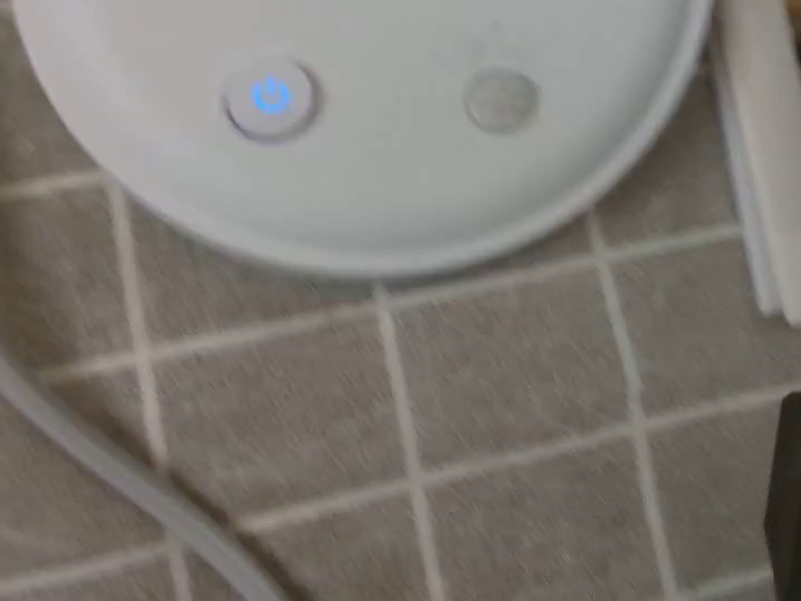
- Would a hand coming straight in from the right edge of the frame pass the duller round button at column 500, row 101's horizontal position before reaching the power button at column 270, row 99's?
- Yes.
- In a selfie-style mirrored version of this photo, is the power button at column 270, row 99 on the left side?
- No.
